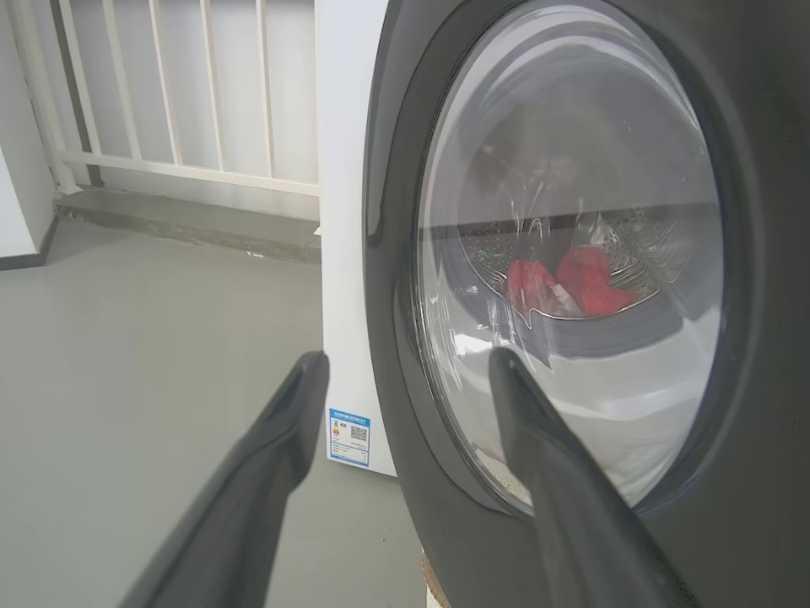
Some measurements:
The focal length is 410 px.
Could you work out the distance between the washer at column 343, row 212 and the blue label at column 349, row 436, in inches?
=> 14.2 inches
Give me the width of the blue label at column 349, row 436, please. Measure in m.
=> 0.073 metres
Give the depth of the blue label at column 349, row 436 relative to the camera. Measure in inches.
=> 26.0 inches
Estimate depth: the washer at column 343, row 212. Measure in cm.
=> 47.6 centimetres
